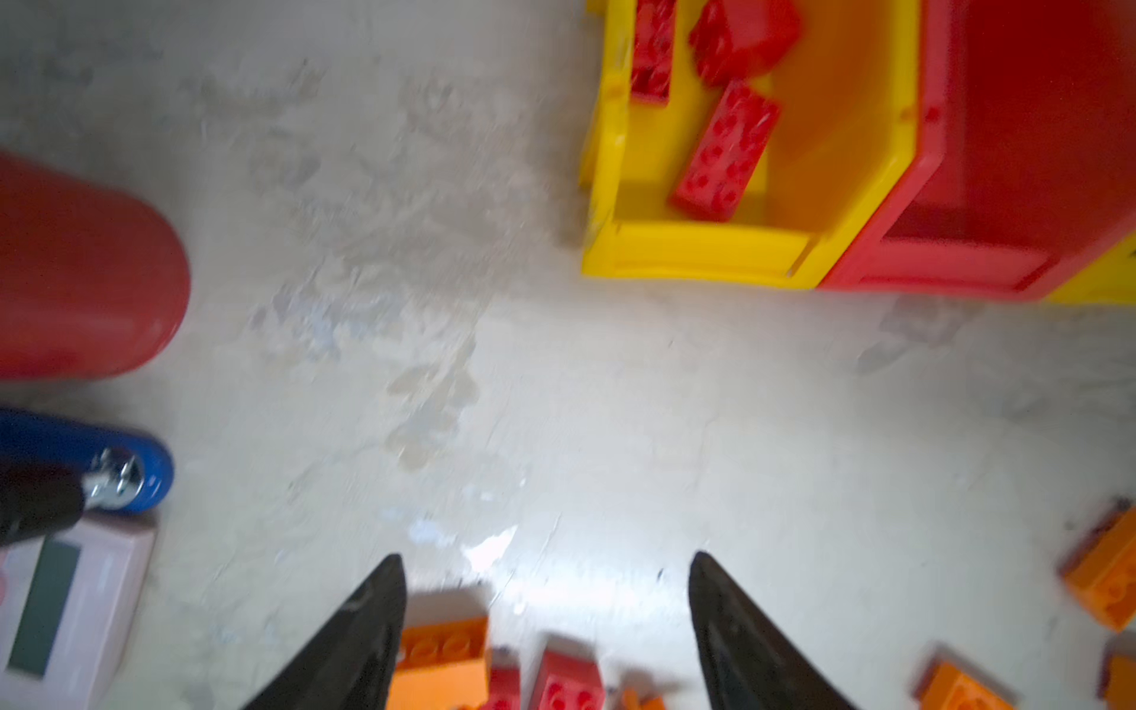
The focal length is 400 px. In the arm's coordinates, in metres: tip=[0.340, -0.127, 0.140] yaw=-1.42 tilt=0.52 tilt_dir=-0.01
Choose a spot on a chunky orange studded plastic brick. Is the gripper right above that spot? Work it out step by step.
Chunky orange studded plastic brick: pixel (439, 652)
Where the gripper would land: (529, 452)
Error right in the picture ~ -0.045 m
Error up in the picture ~ -0.090 m
Picture right, in the arm's axes = (cos(yaw), sin(yaw)) = (cos(-1.42), sin(-1.42)) = (0.150, -0.989)
Picture up, in the arm's axes = (-sin(yaw), cos(yaw)) = (0.989, 0.150)
Move = error right * picture right + error up * picture up = -0.045 * (0.150, -0.989) + (-0.090) * (0.989, 0.150) = (-0.096, 0.031) m
Target = tip + move = (0.340, -0.127) + (-0.096, 0.031) = (0.244, -0.096) m
Length of the move = sqrt((-0.096)**2 + 0.031**2) = 0.101 m
Lined up (within 0.02 m)? 0.101 >= 0.02, so no
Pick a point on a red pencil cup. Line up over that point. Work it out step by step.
Red pencil cup: pixel (80, 271)
Where the gripper would land: (529, 452)
Error right in the picture ~ -0.178 m
Error up in the picture ~ 0.081 m
Picture right, in the arm's axes = (cos(yaw), sin(yaw)) = (cos(-1.42), sin(-1.42)) = (0.150, -0.989)
Picture up, in the arm's axes = (-sin(yaw), cos(yaw)) = (0.989, 0.150)
Move = error right * picture right + error up * picture up = -0.178 * (0.150, -0.989) + 0.081 * (0.989, 0.150) = (0.053, 0.188) m
Target = tip + move = (0.340, -0.127) + (0.053, 0.188) = (0.393, 0.061) m
Length of the move = sqrt(0.053**2 + 0.188**2) = 0.195 m
Lined up before moving (within 0.02 m)? 0.195 >= 0.02, so no
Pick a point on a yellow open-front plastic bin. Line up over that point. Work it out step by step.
Yellow open-front plastic bin: pixel (694, 257)
Where the gripper would land: (529, 452)
Error right in the picture ~ 0.077 m
Error up in the picture ~ 0.092 m
Picture right, in the arm's axes = (cos(yaw), sin(yaw)) = (cos(-1.42), sin(-1.42)) = (0.150, -0.989)
Picture up, in the arm's axes = (-sin(yaw), cos(yaw)) = (0.989, 0.150)
Move = error right * picture right + error up * picture up = 0.077 * (0.150, -0.989) + 0.092 * (0.989, 0.150) = (0.103, -0.062) m
Target = tip + move = (0.340, -0.127) + (0.103, -0.062) = (0.443, -0.189) m
Length of the move = sqrt(0.103**2 + (-0.062)**2) = 0.120 m
Lined up before moving (within 0.02 m)? 0.120 >= 0.02, so no
